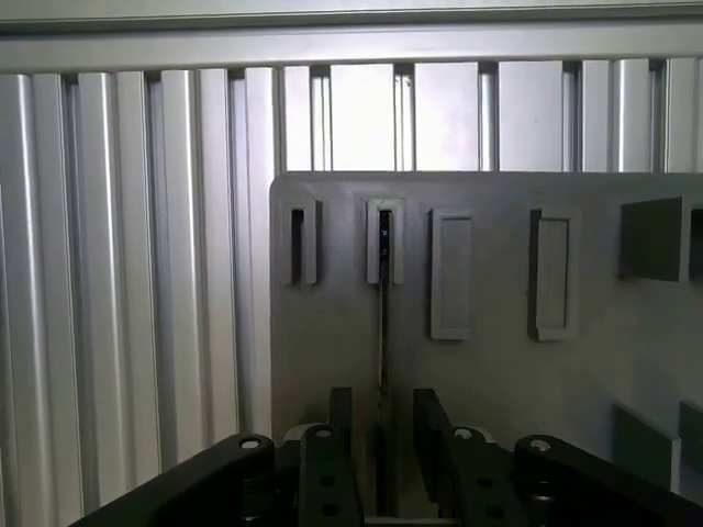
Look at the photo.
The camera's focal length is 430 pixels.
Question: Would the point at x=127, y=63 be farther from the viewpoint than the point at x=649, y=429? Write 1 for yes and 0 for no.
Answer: 1

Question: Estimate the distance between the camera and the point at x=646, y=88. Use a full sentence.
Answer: Relative to the camera, the point at x=646, y=88 sits at a depth of 0.202 meters.

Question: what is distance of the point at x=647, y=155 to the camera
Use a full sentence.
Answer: Relative to the camera, the point at x=647, y=155 sits at a depth of 0.203 meters.

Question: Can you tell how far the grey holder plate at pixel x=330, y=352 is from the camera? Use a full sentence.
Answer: The grey holder plate at pixel x=330, y=352 lies at roughly 0.203 meters from the camera.

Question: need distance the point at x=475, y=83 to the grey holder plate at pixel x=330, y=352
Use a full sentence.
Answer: From the point at x=475, y=83 to the grey holder plate at pixel x=330, y=352 it is 0.144 meters.

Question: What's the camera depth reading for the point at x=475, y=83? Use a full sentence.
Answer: The point at x=475, y=83 lies at roughly 0.203 meters from the camera.

